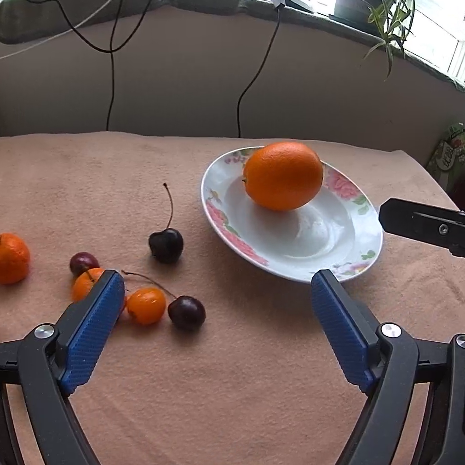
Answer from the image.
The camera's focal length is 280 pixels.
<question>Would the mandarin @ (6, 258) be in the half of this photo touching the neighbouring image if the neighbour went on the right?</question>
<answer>no</answer>
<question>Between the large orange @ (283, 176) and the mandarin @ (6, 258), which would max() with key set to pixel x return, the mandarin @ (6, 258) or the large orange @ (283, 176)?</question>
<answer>the large orange</answer>
